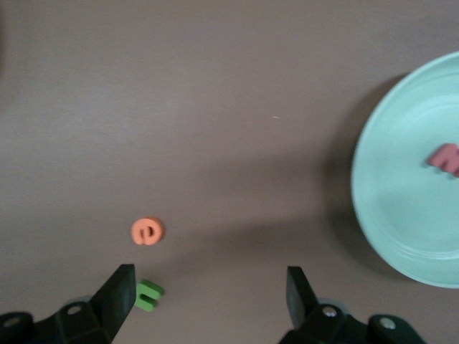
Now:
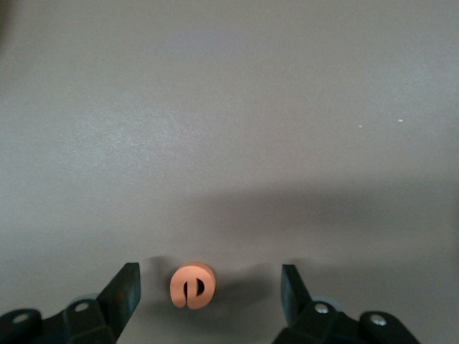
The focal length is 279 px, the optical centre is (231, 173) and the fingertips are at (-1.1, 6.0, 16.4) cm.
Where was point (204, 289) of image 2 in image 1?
[155, 233]
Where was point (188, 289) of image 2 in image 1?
[144, 233]
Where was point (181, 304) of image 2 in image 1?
[139, 242]
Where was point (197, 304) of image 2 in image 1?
[150, 242]
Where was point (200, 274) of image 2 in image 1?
[151, 224]
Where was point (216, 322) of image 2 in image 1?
[165, 253]
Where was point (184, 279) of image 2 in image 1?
[140, 226]
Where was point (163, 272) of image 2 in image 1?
[127, 224]
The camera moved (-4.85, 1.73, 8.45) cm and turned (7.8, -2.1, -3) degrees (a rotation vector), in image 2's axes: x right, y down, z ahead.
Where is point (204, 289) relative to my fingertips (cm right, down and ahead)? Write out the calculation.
Same point in image 1: (155, 233)
Lens distortion: small
Corrected for the turn = (155, 233) rotated by (-7.8, 2.1, 3) degrees = (159, 269)
Parallax in x = 159 − 204 = -45 px
Pixels from centre = 159 − 231 = -72 px
Depth = (focal length × move right − pixels from centre × move ahead) ÷ parallax = (279 × (-4.85) − (-72) × 8.45) ÷ (-45) = (-1353.15 − (-608.4)) ÷ (-45) = -744.75 ÷ (-45) = 16.6 cm
Right of the camera = (x − centre x) × depth ÷ focal length = (204 − 231) × 16.6 ÷ 279 = -1.6 cm
Down from the camera = (y − centre y) × depth ÷ focal length = (289 − 173) × 16.6 ÷ 279 = 6.9 cm
Offset = (right, down, depth) − fingertips = (-1.6, 6.9, 16.6) − (-1.1, 6.0, 16.4) = (-0.5, 0.9, 0.2) cm
Between the fingers? yes
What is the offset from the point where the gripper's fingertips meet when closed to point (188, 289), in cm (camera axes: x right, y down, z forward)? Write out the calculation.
Same point in image 1: (144, 233)
Lens distortion: small
Corrected for the turn = (144, 233) rotated by (-7.8, 2.1, 3) degrees = (148, 269)
Parallax in x = 148 − 188 = -40 px
Pixels from centre = 148 − 231 = -83 px
Depth = (focal length × move right − pixels from centre × move ahead) ÷ parallax = (279 × (-4.85) − (-83) × 8.45) ÷ (-40) = (-1353.15 − (-701.35)) ÷ (-40) = -651.8 ÷ (-40) = 16.3 cm
Right of the camera = (x − centre x) × depth ÷ focal length = (188 − 231) × 16.3 ÷ 279 = -2.5 cm
Down from the camera = (y − centre y) × depth ÷ focal length = (289 − 173) × 16.3 ÷ 279 = 6.8 cm
Offset = (right, down, depth) − fingertips = (-2.5, 6.8, 16.3) − (-1.1, 6.0, 16.4) = (-1.4, 0.8, -0.1) cm
Between the fingers? yes
